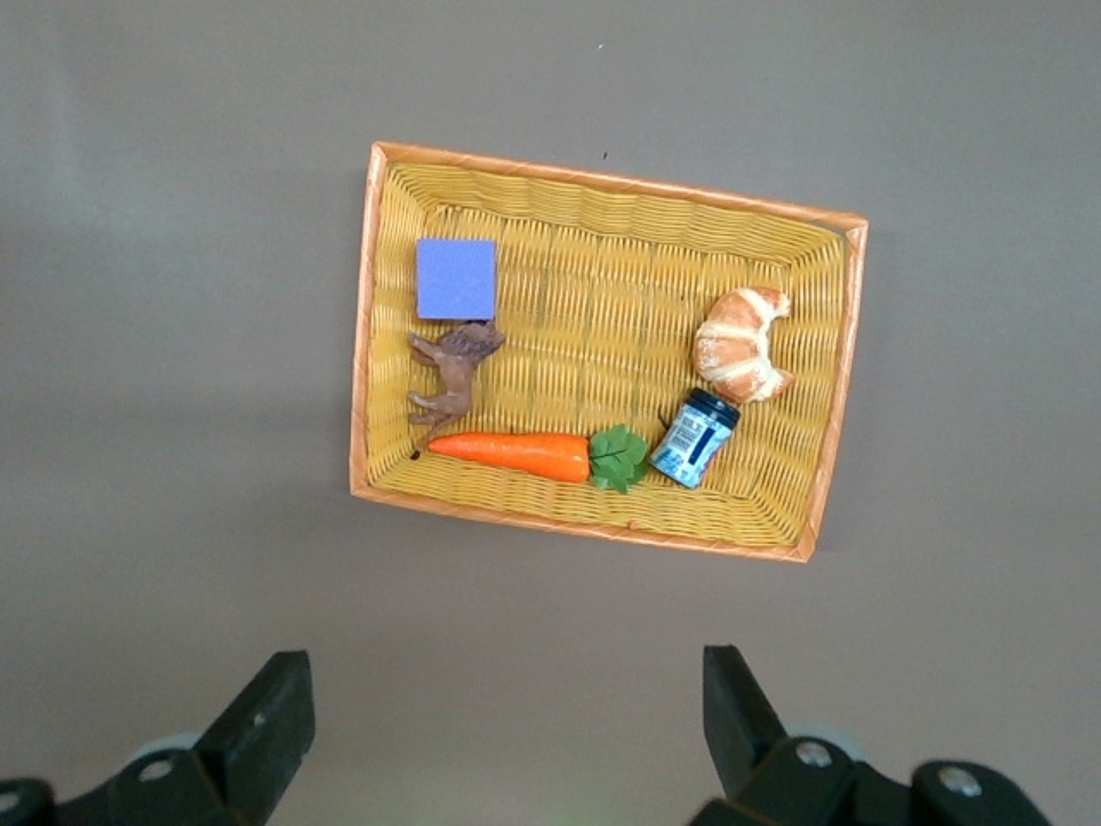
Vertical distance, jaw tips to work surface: 443 millimetres
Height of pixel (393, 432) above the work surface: 32 millimetres
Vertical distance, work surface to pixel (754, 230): 44 millimetres
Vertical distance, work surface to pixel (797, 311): 20 millimetres
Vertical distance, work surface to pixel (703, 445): 47 millimetres
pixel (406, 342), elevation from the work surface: 24 millimetres
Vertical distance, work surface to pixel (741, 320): 44 millimetres
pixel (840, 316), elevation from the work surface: 53 millimetres
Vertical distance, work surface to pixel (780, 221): 58 millimetres
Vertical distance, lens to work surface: 597 millimetres
